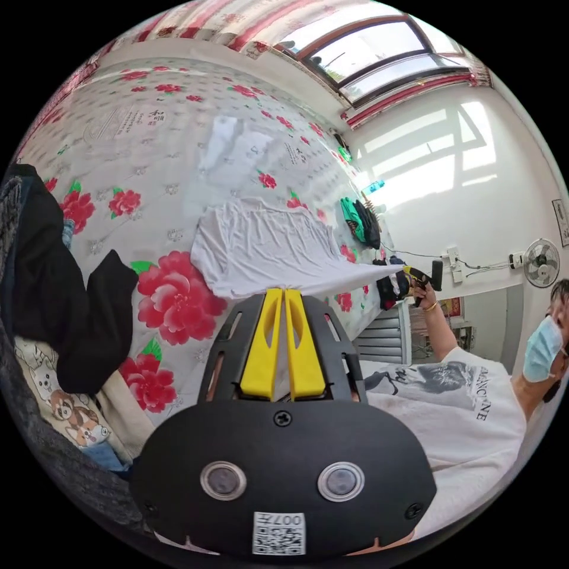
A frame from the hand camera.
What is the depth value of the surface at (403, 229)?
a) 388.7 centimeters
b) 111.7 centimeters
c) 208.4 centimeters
b

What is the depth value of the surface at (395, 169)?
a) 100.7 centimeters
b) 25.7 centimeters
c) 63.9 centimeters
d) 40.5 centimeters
a

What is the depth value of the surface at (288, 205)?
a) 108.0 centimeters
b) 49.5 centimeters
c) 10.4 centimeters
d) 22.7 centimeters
b

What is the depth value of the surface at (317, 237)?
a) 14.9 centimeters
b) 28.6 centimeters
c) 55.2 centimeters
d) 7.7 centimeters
c

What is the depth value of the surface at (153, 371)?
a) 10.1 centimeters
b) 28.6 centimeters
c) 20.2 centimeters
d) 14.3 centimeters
c

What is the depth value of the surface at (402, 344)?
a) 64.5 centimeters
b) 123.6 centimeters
b

